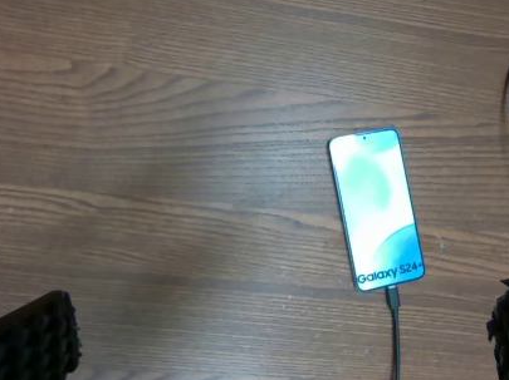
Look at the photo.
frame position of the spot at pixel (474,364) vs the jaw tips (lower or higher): lower
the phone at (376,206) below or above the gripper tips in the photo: above
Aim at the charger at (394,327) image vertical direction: down
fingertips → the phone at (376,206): 33.6 centimetres
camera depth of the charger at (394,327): 41.9 centimetres
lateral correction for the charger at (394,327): right
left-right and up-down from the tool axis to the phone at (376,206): right by 10.4 centimetres and down by 14.3 centimetres
